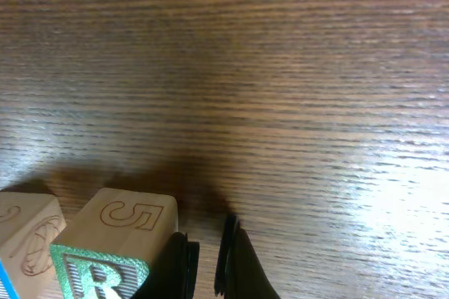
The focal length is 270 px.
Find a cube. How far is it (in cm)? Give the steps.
Position in the image: (106, 248)
Edge pixels: (51, 243), (164, 243)
Size in the image = 164 − 51 = 113 px
Real size ≈ 3.4 cm
Distance from the camera = focal length × real size / size in the image = 270 × 3.4 / 113 = 8.1 cm
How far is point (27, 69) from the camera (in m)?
0.088
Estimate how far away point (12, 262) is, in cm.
8.9
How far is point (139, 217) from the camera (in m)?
0.088
